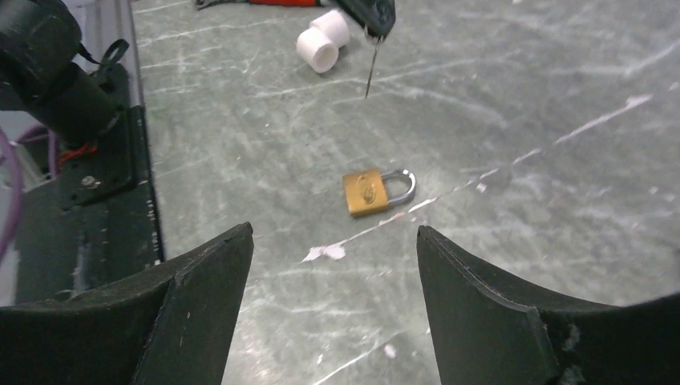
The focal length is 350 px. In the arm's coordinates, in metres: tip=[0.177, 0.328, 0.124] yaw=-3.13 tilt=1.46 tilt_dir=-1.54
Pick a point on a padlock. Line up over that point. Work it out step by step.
Padlock: pixel (369, 200)
Where the gripper would land: (361, 306)
Gap right in the image ≈ 0.008 m
Gap up in the image ≈ 0.076 m
Image right, in the arm's axes = (cos(yaw), sin(yaw)) = (cos(-3.13), sin(-3.13)) = (-1.000, -0.012)
Image up, in the arm's axes = (-sin(yaw), cos(yaw)) = (0.012, -1.000)
Move = gap right · image right + gap up · image up = 0.008 · (-1.000, -0.012) + 0.076 · (0.012, -1.000) = (-0.007, -0.076) m
New position = tip + move = (0.177, 0.328) + (-0.007, -0.076) = (0.170, 0.252) m
Distance to move = √((-0.007)² + (-0.076)²) = 0.076 m
Lined up before moving (within 0.02 m)? 0.076 ≥ 0.02, so no
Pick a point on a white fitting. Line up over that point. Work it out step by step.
White fitting: pixel (324, 38)
Where the gripper would land: (361, 306)
Gap right in the image ≈ -0.029 m
Gap up in the image ≈ 0.255 m
Image right, in the arm's axes = (cos(yaw), sin(yaw)) = (cos(-3.13), sin(-3.13)) = (-1.000, -0.012)
Image up, in the arm's axes = (-sin(yaw), cos(yaw)) = (0.012, -1.000)
Move = gap right · image right + gap up · image up = -0.029 · (-1.000, -0.012) + 0.255 · (0.012, -1.000) = (0.032, -0.255) m
New position = tip + move = (0.177, 0.328) + (0.032, -0.255) = (0.209, 0.073) m
Distance to move = √(0.032² + (-0.255)²) = 0.257 m
Lined up before moving (within 0.02 m)? 0.257 ≥ 0.02, so no
